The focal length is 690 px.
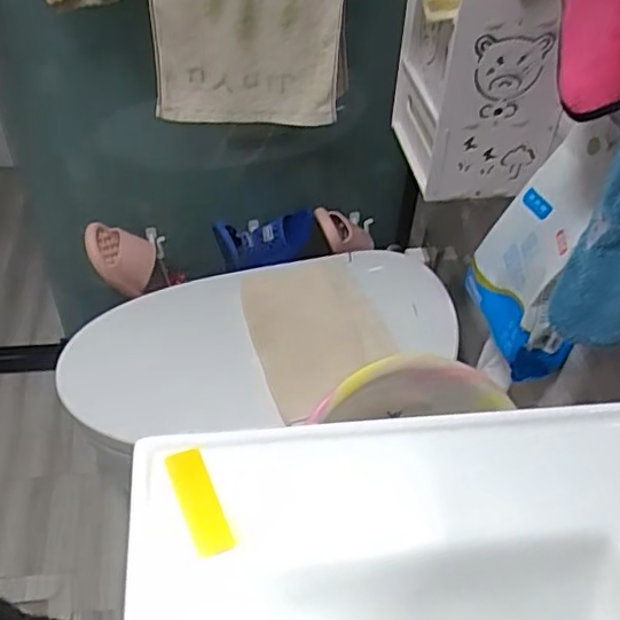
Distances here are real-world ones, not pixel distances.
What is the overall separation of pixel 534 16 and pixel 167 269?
2.974ft

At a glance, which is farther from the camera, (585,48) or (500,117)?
(500,117)

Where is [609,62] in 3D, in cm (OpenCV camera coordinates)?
(24.6, -20.4, 58.2)

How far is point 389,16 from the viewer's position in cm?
129.1

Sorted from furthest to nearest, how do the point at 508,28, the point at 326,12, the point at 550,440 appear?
1. the point at 326,12
2. the point at 508,28
3. the point at 550,440

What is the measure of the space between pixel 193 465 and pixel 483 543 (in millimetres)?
228

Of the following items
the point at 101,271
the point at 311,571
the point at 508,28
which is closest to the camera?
the point at 311,571

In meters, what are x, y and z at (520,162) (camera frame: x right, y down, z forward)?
(0.267, -0.187, 0.886)

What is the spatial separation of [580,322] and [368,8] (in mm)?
838

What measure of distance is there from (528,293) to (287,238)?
677 millimetres

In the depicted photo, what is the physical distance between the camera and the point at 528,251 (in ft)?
2.752

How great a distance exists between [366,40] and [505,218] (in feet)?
2.059

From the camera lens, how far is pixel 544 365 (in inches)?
33.76

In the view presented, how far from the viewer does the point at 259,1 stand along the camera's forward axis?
1.100m

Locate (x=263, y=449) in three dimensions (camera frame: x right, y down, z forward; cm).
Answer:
(-3.7, 11.1, 53.8)

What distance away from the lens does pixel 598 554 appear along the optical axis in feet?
1.674

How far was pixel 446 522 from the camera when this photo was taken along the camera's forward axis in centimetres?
52.2

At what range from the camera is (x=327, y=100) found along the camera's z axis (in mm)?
1210

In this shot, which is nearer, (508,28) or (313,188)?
(508,28)

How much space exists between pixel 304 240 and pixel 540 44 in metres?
0.696

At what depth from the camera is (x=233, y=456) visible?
53.7 cm

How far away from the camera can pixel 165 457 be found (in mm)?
532

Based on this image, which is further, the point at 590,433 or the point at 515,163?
the point at 515,163
